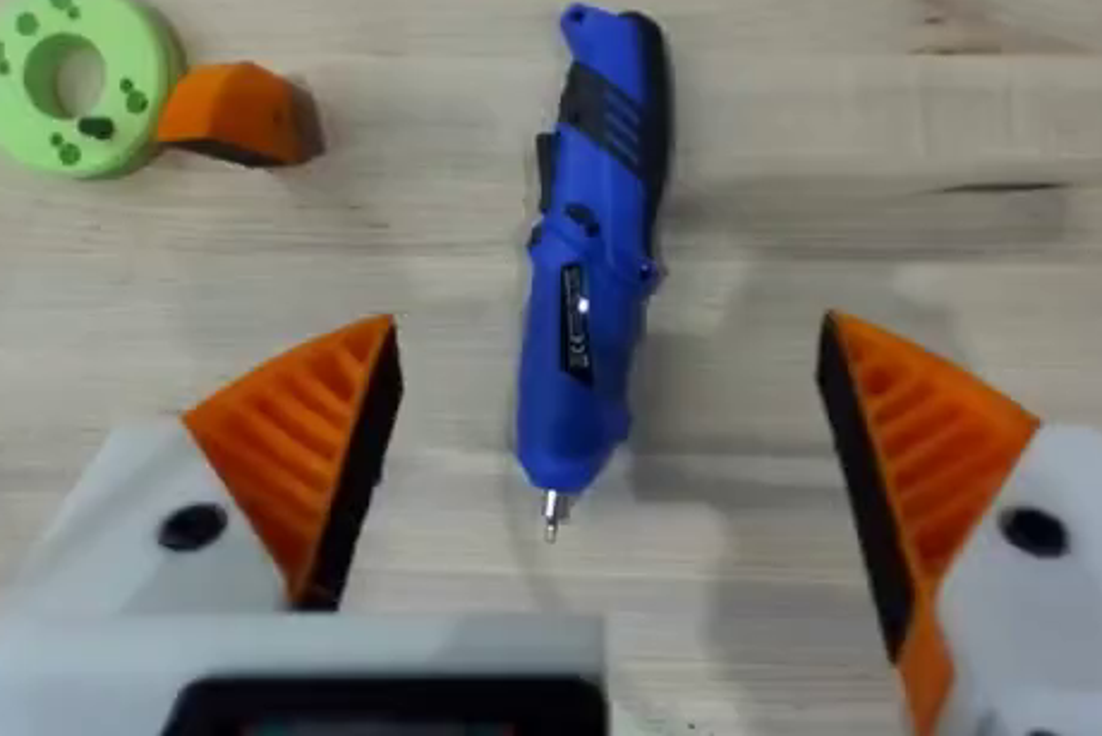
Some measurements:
### how long the blue screwdriver in real life
(in inches) Number only.
7.9

### How much jaw opening does the blue screwdriver require, in inches? Number only.
2.0

### Checking: how far is the lime-green disc from my camera right now, in inches? Number only.
15.2

